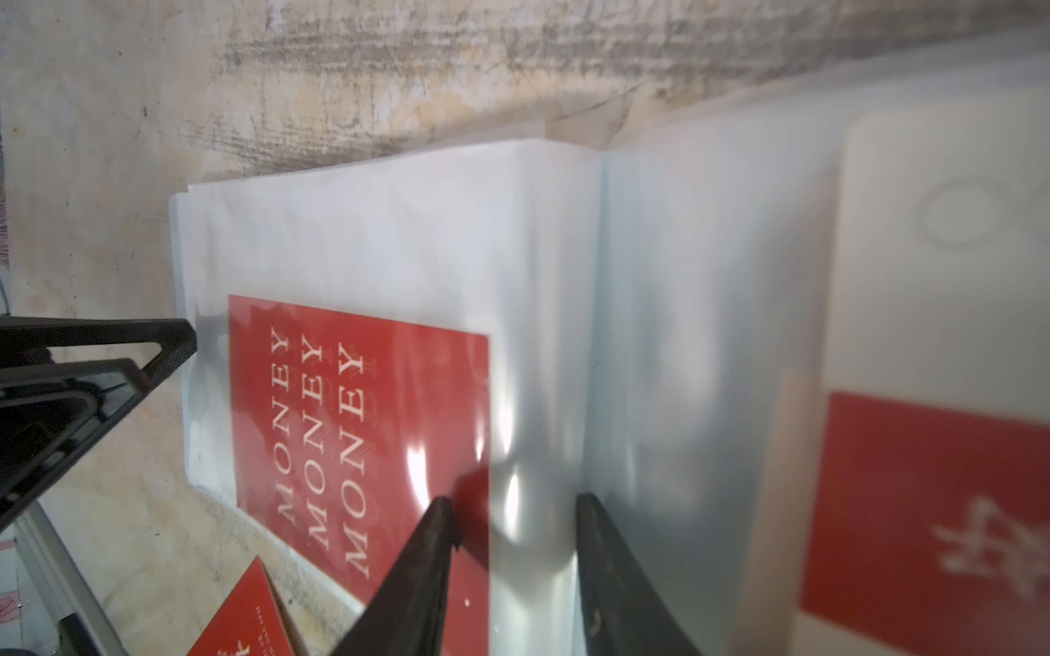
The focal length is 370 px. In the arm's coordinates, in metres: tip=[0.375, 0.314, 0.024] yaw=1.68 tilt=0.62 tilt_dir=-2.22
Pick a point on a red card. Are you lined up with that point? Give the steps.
Red card: at (927, 568)
Spot straight below the gripper: (514, 523)
Gap right in the image ~ 0.078 m
Gap up in the image ~ 0.012 m, ignoring height (the point only appears below the landing spot because of the viewpoint)
Image right, in the arm's axes = (cos(yaw), sin(yaw)) = (cos(1.68), sin(1.68)) = (-0.109, 0.994)
Image up, in the arm's axes = (-sin(yaw), cos(yaw)) = (-0.994, -0.109)
Move = gap right * image right + gap up * image up = 0.078 * (-0.109, 0.994) + 0.012 * (-0.994, -0.109) = (-0.020, 0.076) m
New position = tip + move = (0.375, 0.314) + (-0.020, 0.076) = (0.355, 0.390) m
Length of the move = sqrt((-0.020)**2 + 0.076**2) = 0.079 m
Lined up (within 0.02 m)? 0.079 >= 0.02, so no
